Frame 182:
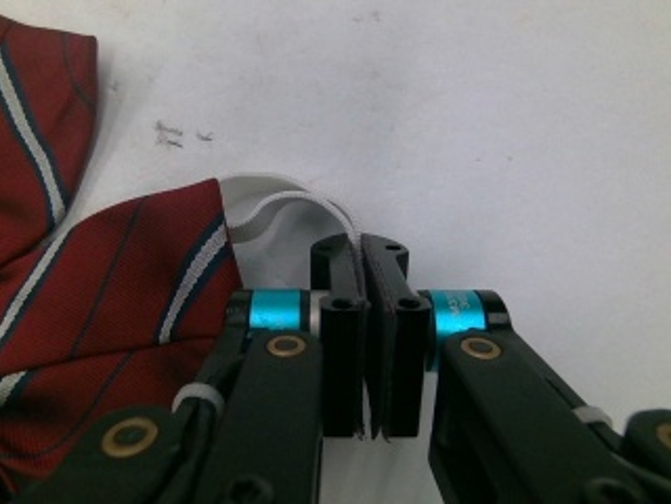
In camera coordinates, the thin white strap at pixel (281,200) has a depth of 111 mm.
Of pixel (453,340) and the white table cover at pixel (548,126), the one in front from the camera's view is pixel (453,340).
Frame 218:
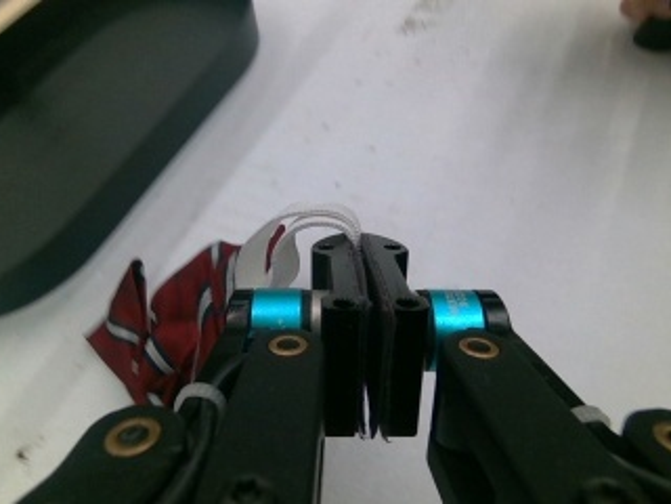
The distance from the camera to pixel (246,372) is 64 mm.
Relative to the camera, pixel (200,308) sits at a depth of 210 mm.
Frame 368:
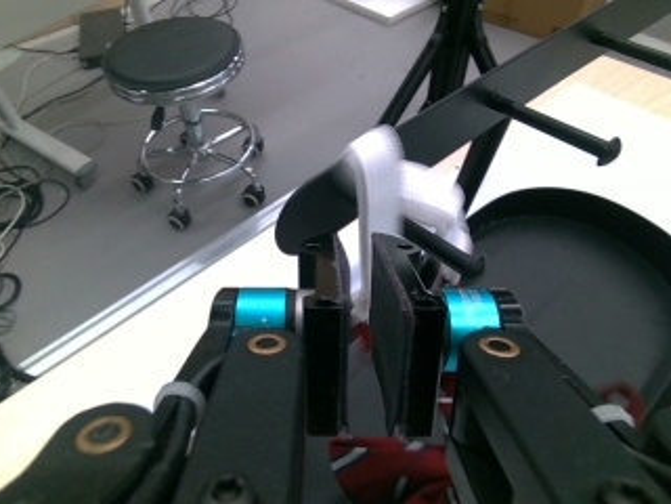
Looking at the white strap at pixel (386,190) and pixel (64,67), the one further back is pixel (64,67).
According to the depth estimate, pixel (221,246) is 1178 mm from the camera.
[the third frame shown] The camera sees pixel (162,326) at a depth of 325 mm.
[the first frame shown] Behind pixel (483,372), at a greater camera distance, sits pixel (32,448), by 31 mm.
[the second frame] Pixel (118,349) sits 200 mm from the camera.
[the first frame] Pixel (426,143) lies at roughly 112 mm from the camera.
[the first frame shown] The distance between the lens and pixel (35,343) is 99 mm.
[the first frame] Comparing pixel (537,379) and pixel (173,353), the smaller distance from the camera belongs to pixel (537,379).
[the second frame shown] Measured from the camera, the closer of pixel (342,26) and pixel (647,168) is pixel (647,168).
